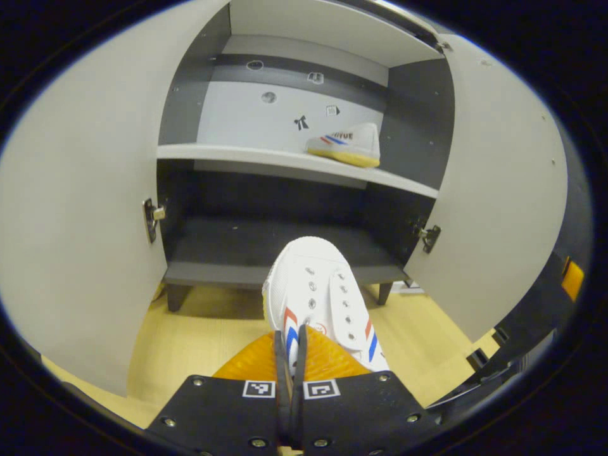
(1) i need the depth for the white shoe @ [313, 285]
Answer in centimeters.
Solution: Somewhere near 14.5 centimeters.
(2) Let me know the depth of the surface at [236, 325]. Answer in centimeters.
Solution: Around 31.4 centimeters.
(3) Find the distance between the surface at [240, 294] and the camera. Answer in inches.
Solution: Somewhere near 15.2 inches.
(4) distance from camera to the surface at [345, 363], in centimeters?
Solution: 7.4 centimeters or so.
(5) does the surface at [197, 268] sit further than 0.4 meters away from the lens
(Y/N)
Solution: N.
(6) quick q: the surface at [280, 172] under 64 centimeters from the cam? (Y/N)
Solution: Y.
